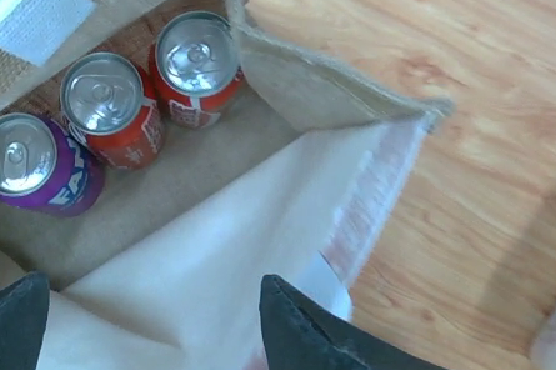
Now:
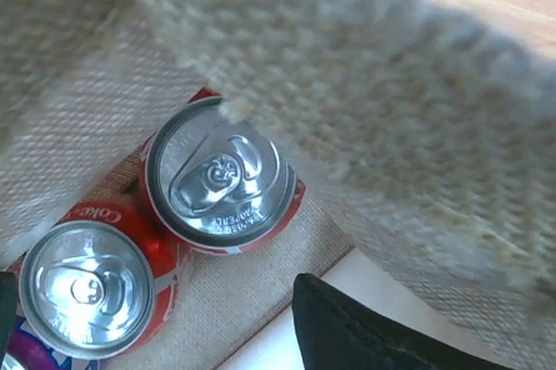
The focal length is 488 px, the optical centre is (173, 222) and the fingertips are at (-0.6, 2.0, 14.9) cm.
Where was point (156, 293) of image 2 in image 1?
[141, 104]
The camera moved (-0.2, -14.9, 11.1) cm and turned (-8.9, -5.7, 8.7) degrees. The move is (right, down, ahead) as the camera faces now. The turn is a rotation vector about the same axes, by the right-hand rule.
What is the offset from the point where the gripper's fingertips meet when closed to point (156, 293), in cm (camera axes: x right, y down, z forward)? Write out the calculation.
Match in image 1: (141, 104)
Lens distortion: small
Without the rotation = (141, 104) rotated by (8.9, 5.7, -8.7) degrees = (165, 24)
Disparity in y = 24 - 293 = -269 px
Pixels from centre = 24 - 222 = -198 px
Depth = (focal length * move down - pixels from centre * move ahead) / disparity = (488 * (-14.9) - (-198) * 11.1) / (-269) = (-7271.2 - (-2197.8)) / (-269) = -5073.4 / (-269) = 18.9 cm
Right of the camera = (x - centre x) * depth / focal length = (156 - 173) * 18.9 / 488 = -0.7 cm
Down from the camera = (y - centre y) * depth / focal length = (293 - 222) * 18.9 / 488 = 2.7 cm
Offset = (right, down, depth) - fingertips = (-0.7, 2.7, 18.9) - (-0.6, 2.0, 14.9) = (-0.1, 0.7, 4.0) cm
Is that point where the fingertips would close? no
